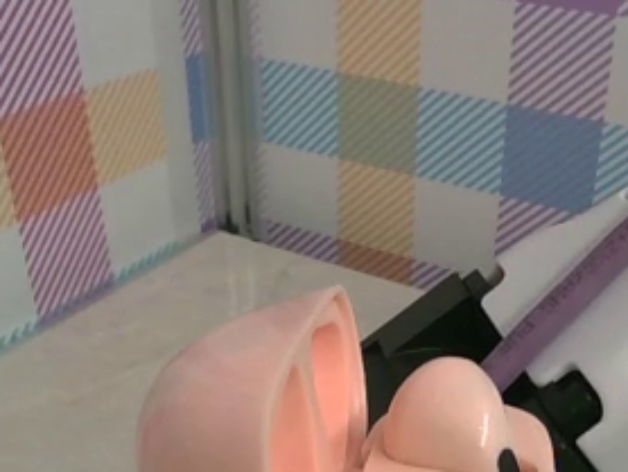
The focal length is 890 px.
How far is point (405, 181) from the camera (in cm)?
86.7
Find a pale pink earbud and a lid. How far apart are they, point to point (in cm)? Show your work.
Pale pink earbud: at (446, 425), depth ≈ 8.9 cm
Lid: at (256, 421), depth ≈ 6.6 cm
Gap in the image plane ≈ 1.5 cm
Depth gap = 8.9 - 6.6 = 2.3 cm
Straight-line distance = √(gap in the image plane² + depth gap²) = √(1.5² + 2.3²) = 2.7 cm
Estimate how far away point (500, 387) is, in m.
0.171
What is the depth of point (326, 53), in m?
0.847
